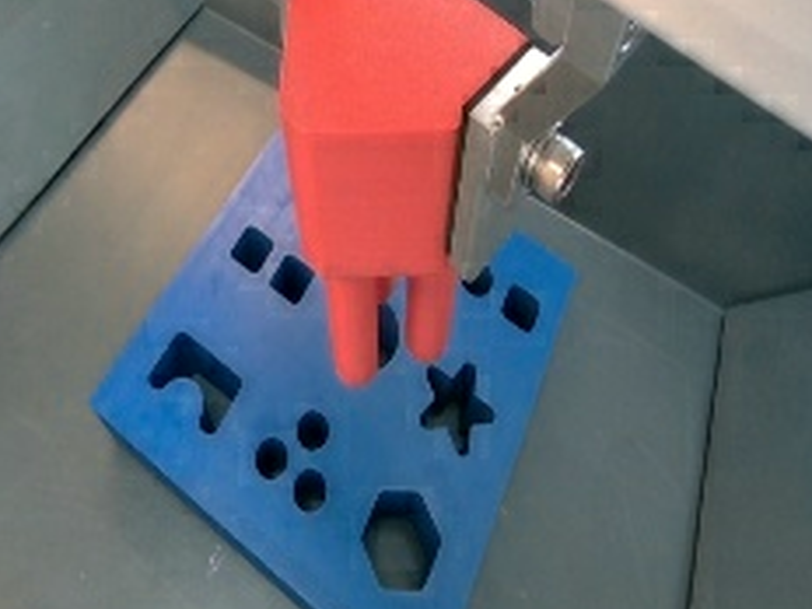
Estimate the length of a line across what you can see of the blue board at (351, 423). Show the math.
Physical span ≈ 23.4 cm
Edge pixels: (133, 338), (504, 484)
Apparent span = √((504 − 133)² + (484 − 338)²) = 399 px
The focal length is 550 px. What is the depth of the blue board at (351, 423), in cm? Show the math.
Distance = focal length × physical span ÷ apparent span = 550 × 23.4 ÷ 399 = 32.3 cm
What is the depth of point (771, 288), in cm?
40.8
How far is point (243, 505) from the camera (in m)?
0.302
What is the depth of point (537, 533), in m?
0.355
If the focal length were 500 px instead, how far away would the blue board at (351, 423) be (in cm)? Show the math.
Distance = focal length × physical span ÷ apparent span = 500 × 23.4 ÷ 399 = 29.3 cm
